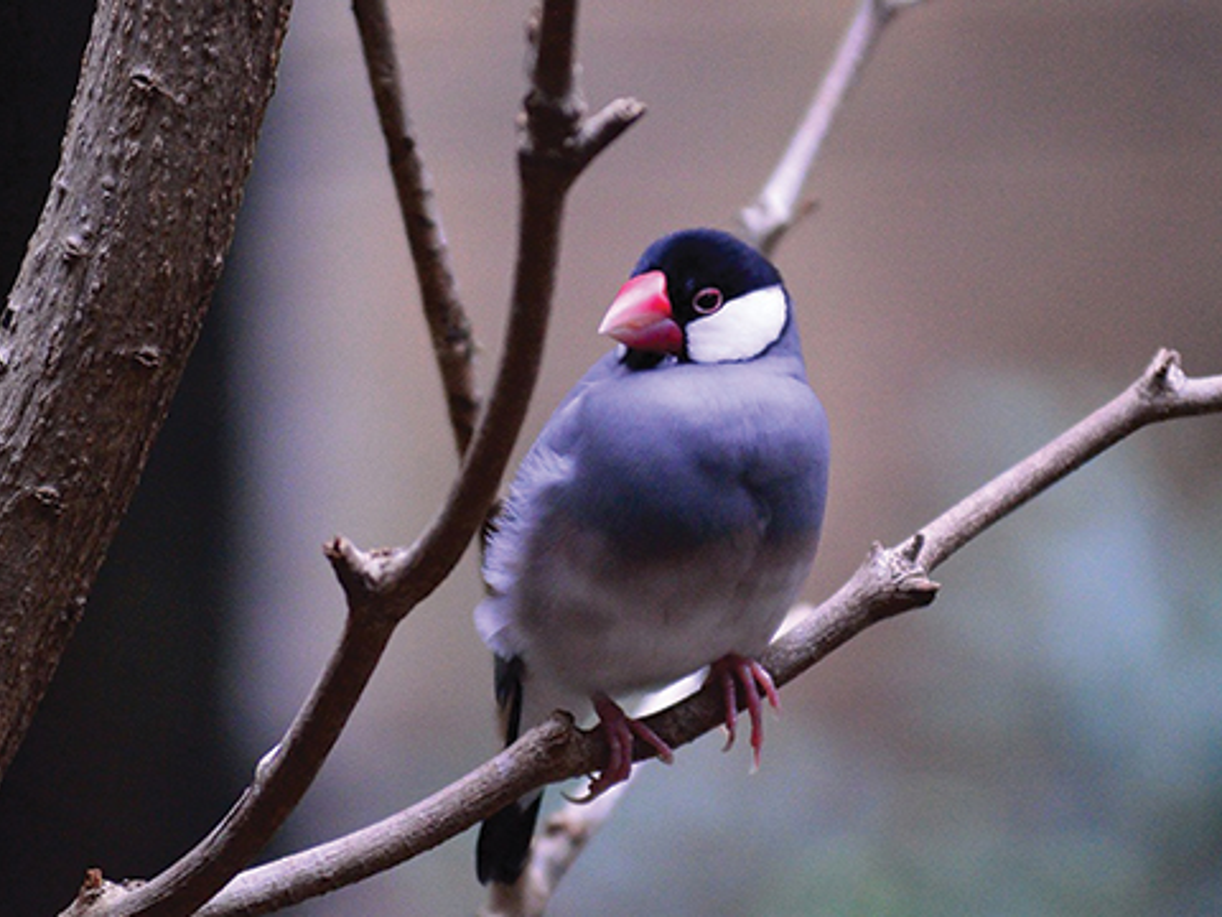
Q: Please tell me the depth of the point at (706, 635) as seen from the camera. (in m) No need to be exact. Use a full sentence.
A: From the viewpoint of this photo, the point at (706, 635) is 0.40 metres away.
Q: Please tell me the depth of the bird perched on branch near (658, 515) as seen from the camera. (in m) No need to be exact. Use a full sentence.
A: From the viewpoint of this photo, the bird perched on branch near (658, 515) is 0.38 metres away.
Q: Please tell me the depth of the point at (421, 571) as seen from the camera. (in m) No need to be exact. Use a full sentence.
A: From the viewpoint of this photo, the point at (421, 571) is 0.30 metres away.
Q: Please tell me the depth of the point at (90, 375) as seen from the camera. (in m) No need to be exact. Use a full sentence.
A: From the viewpoint of this photo, the point at (90, 375) is 0.32 metres away.
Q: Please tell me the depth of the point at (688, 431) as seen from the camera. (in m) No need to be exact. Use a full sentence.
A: From the viewpoint of this photo, the point at (688, 431) is 0.39 metres away.
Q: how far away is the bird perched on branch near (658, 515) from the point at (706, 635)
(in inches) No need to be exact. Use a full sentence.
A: From the point at (706, 635) to the bird perched on branch near (658, 515) it is 1 inch.
